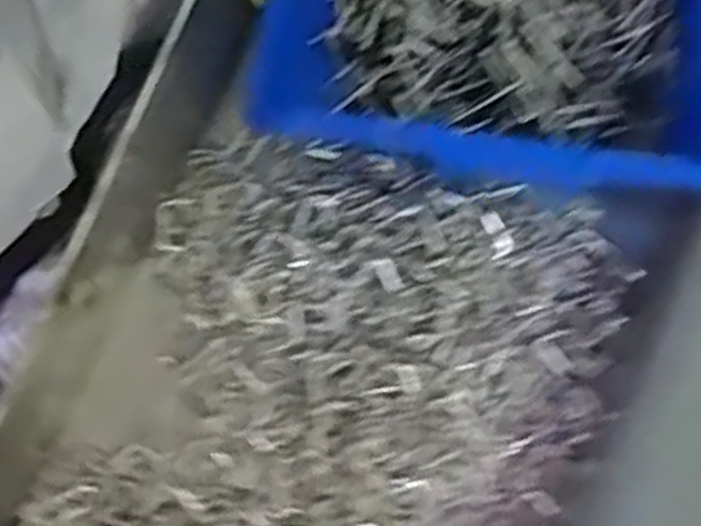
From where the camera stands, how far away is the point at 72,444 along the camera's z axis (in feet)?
0.95

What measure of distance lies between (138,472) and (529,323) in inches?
4.96

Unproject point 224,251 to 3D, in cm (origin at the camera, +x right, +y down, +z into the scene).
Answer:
(-3.9, -0.4, 29.0)

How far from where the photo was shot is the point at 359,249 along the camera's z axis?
0.27 m

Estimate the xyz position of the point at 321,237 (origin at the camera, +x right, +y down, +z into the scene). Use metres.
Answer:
(-0.009, -0.008, 0.277)

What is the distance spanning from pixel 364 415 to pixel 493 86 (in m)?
0.10

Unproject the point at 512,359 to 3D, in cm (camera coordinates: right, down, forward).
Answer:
(4.8, 2.8, 27.3)

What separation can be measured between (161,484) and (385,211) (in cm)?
10.6

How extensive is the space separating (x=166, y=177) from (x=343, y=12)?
7.9 centimetres

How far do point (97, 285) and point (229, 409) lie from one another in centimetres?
6.0

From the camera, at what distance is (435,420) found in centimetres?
27.5

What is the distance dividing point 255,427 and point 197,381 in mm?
24

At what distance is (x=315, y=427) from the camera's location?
272mm

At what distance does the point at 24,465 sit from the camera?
0.29 metres

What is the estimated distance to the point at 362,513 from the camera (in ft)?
0.90

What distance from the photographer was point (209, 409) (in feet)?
0.94

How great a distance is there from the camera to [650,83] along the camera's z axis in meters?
0.26

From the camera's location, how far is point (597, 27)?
0.884ft
